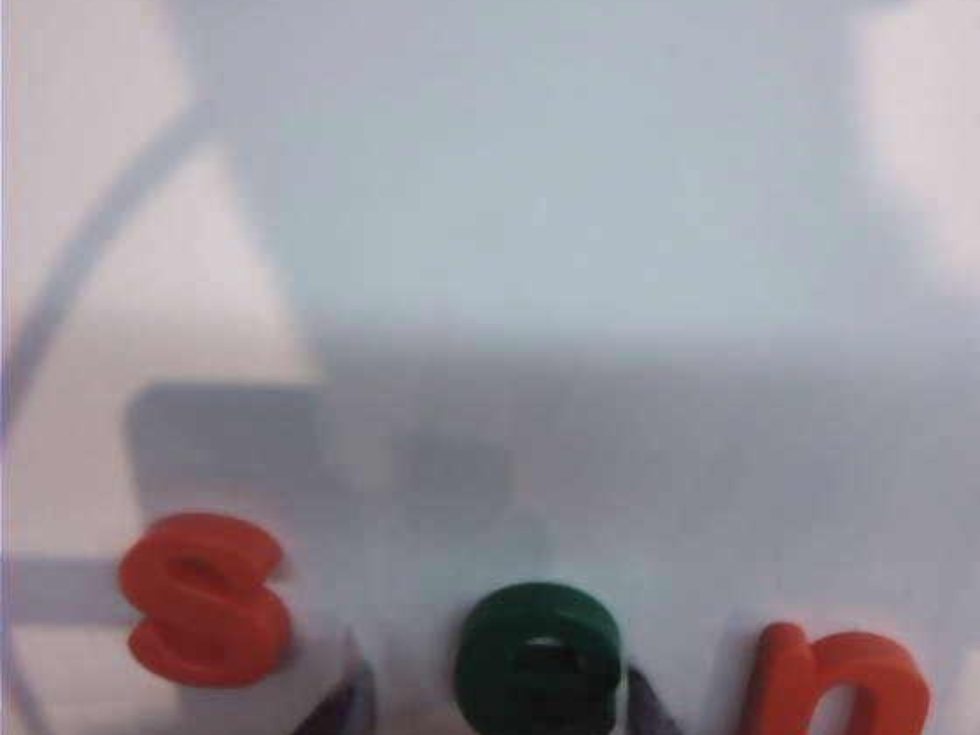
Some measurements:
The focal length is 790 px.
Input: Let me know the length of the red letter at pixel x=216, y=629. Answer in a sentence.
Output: From one end to the other, the red letter at pixel x=216, y=629 is roughly 0.9 inches.
